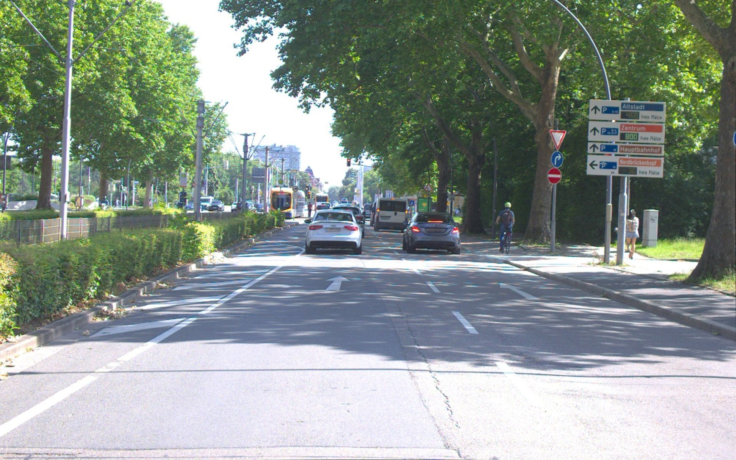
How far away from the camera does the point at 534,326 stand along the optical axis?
1929 centimetres

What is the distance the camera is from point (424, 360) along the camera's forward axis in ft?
46.1

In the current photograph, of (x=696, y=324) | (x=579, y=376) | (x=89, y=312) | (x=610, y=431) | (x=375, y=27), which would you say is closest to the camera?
(x=610, y=431)

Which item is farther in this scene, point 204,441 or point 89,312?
point 89,312

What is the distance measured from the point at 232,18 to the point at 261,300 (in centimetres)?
3193

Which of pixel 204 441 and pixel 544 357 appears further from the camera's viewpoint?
pixel 544 357

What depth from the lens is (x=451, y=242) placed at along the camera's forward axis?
143 feet

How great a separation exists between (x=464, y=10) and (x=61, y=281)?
30.6 metres

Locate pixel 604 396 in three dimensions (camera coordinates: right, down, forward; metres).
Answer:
(2.17, 1.54, 11.94)

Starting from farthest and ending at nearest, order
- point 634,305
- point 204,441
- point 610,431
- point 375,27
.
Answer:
point 375,27, point 634,305, point 610,431, point 204,441

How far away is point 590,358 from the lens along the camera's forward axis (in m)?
15.2

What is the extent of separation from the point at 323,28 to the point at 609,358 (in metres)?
36.7

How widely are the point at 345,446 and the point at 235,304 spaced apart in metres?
12.8

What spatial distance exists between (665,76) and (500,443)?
34.9m

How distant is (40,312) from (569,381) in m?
6.04

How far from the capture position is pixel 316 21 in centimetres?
5207

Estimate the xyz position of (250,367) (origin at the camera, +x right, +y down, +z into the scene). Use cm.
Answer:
(-114, 140, 1298)

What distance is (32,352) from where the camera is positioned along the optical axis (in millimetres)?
13461

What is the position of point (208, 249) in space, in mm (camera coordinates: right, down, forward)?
(-4011, 613, 33487)

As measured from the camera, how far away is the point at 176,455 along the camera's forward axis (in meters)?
8.45

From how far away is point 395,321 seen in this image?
18673 millimetres

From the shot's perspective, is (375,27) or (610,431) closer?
(610,431)

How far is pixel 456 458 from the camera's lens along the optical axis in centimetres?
849
